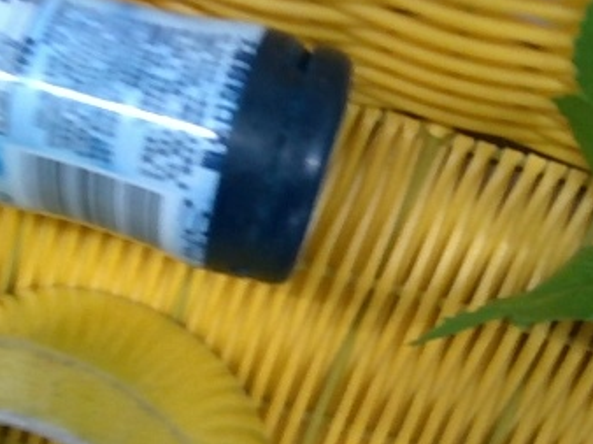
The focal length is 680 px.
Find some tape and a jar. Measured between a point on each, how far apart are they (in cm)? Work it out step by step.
Tape: pixel (127, 393), depth: about 12.8 cm
Jar: pixel (109, 104), depth: about 11.6 cm
Difference across the image: about 5.1 cm
Depth difference = 12.8 - 11.6 = 1.2 cm
Straight-line distance = sqrt(difference across the image^2 + depth difference^2) = sqrt(5.1^2 + 1.2^2) = 5.2 cm
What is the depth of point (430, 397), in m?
0.17
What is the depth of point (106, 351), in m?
0.14
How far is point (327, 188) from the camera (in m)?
0.16
